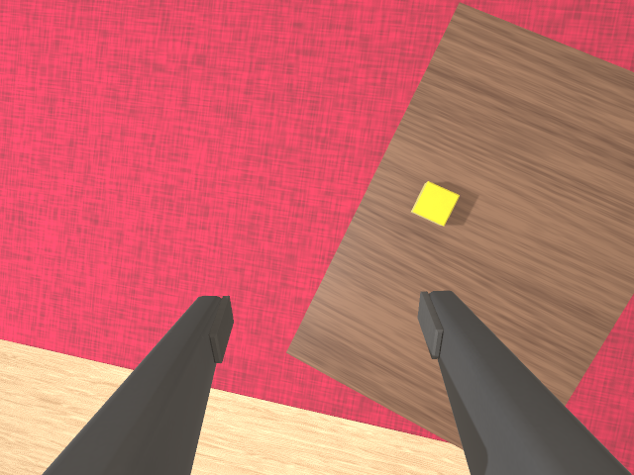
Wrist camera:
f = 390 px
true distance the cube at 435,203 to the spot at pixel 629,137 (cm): 20
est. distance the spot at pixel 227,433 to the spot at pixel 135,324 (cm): 104
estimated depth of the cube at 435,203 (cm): 39
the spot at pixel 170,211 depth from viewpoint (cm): 47
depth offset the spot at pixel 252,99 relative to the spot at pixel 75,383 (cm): -99
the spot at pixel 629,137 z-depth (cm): 39
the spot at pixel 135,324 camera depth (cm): 49
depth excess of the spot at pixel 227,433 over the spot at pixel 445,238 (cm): 93
